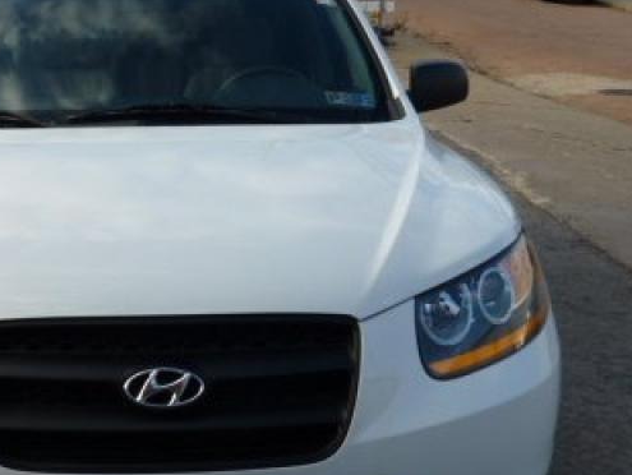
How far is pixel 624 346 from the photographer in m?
5.43

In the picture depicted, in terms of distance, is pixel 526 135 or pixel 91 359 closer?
pixel 91 359

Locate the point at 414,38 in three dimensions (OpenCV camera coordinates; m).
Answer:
(2.15, -4.42, 25.11)

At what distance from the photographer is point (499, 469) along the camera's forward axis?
2.57 metres

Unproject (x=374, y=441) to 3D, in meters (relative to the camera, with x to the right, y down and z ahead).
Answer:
(0.12, 0.43, 2.39)

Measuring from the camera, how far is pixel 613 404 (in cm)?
465

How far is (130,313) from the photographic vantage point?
2.33 meters

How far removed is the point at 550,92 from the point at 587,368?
13.5 m

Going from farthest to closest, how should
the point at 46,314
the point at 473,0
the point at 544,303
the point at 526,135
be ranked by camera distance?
the point at 473,0 > the point at 526,135 > the point at 544,303 > the point at 46,314

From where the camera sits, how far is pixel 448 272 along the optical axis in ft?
8.64

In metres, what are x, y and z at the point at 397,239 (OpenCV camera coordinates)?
(0.19, 0.00, 2.68)

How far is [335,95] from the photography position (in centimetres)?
383

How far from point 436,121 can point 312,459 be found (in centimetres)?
1092

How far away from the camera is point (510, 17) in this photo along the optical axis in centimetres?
3144

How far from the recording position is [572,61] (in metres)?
22.1

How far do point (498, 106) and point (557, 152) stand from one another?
3713mm

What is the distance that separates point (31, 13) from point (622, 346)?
125 inches

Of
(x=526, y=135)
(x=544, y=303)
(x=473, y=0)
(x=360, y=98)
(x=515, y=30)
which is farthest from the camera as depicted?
(x=473, y=0)

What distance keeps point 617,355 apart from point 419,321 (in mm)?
3014

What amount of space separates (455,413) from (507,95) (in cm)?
1450

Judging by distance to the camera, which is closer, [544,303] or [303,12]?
[544,303]

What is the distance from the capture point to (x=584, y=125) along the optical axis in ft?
45.3
